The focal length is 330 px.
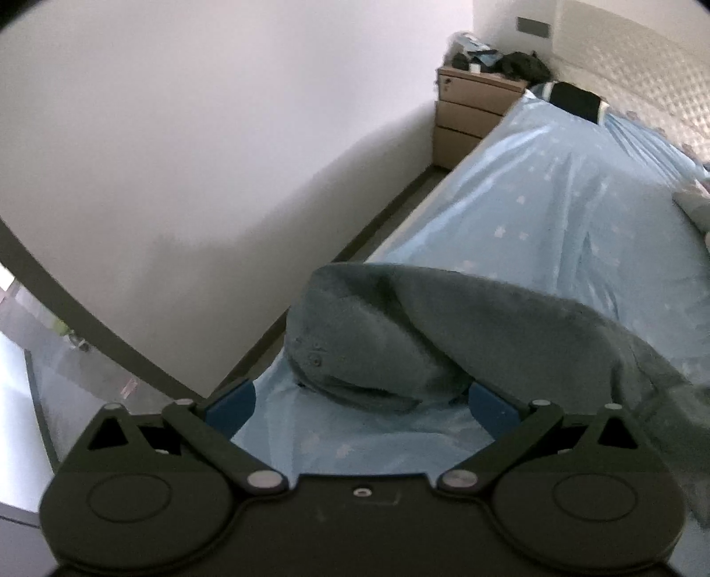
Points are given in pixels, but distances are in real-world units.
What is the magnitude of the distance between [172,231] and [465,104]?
129.2cm

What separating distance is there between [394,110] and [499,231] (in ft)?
2.556

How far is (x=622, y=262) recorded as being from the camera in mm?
542

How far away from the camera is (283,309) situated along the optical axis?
1.174m

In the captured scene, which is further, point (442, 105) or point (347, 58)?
point (442, 105)

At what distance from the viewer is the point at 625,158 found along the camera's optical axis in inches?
30.06

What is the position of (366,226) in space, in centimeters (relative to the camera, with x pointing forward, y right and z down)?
(135.6, 1.0, -31.9)

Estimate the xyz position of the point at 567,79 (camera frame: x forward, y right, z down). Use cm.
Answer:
(100.4, 92.4, -101.3)

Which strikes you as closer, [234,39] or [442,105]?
[234,39]

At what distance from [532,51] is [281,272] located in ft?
5.245

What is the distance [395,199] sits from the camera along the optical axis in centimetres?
143.3

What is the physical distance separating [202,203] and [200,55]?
1.168 feet

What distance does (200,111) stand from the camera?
551mm

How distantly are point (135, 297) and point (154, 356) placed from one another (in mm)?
205

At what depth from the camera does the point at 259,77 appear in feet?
2.017

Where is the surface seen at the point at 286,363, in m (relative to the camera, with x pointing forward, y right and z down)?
(0.516, -0.126, 0.099)

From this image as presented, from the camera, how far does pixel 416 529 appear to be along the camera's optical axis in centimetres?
4.5

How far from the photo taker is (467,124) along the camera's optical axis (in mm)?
1302

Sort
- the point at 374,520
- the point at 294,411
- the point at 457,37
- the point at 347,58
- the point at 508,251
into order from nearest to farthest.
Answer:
the point at 374,520 → the point at 294,411 → the point at 508,251 → the point at 347,58 → the point at 457,37

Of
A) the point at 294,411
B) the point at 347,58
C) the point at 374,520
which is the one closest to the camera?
the point at 374,520

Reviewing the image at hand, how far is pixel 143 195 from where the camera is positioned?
54.6cm

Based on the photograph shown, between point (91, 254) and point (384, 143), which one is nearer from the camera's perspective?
point (91, 254)

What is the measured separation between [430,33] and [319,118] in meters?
0.718
